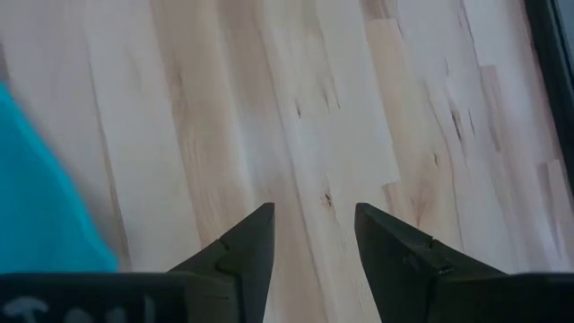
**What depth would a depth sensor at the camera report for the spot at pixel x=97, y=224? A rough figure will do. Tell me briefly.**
The spot at pixel x=97, y=224 lies at roughly 7 in from the camera.

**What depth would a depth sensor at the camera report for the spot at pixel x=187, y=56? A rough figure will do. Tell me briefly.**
The spot at pixel x=187, y=56 lies at roughly 8 in from the camera.

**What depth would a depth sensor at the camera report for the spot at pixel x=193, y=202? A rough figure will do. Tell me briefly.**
The spot at pixel x=193, y=202 lies at roughly 8 in from the camera.

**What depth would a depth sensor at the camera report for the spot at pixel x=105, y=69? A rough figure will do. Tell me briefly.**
The spot at pixel x=105, y=69 lies at roughly 8 in from the camera.

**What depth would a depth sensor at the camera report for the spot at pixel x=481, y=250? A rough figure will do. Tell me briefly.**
The spot at pixel x=481, y=250 lies at roughly 11 in from the camera.

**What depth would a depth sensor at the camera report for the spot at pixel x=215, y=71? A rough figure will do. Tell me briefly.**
The spot at pixel x=215, y=71 lies at roughly 8 in from the camera.

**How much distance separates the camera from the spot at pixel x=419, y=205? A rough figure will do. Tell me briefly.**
The z-distance from the camera to the spot at pixel x=419, y=205 is 10 in.

